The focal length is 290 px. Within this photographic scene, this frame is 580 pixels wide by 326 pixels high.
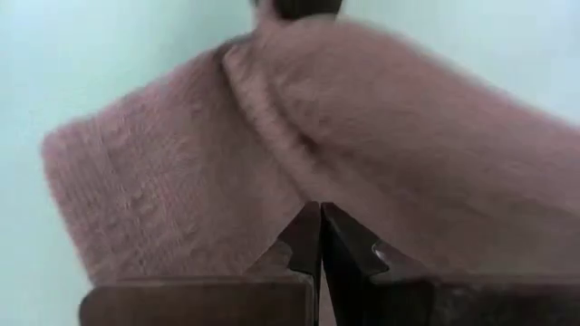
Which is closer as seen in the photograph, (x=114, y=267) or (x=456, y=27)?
(x=114, y=267)

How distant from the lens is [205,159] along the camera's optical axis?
0.14m

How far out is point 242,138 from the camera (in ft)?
0.50

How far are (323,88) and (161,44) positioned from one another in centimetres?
10.2

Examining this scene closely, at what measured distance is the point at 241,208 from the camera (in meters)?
0.14

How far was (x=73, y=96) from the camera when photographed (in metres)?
0.16

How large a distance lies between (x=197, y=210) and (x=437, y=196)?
11.5 centimetres

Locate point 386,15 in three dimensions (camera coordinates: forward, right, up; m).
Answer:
(0.195, 0.063, 0.101)

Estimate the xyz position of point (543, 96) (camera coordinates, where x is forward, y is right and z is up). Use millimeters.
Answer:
(178, 153, 43)

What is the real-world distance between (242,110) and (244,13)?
0.07 metres

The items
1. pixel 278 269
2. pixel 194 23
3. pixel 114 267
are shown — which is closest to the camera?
pixel 278 269

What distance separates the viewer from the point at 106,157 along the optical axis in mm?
137

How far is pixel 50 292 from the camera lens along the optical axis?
4.84 inches

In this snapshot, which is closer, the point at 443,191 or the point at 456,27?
the point at 443,191

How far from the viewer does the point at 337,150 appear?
0.15 meters

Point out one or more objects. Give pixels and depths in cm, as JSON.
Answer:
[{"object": "towel", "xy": [299, 137], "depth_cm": 14.9}]

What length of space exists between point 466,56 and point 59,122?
0.785 feet

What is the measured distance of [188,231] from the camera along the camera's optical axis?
133mm
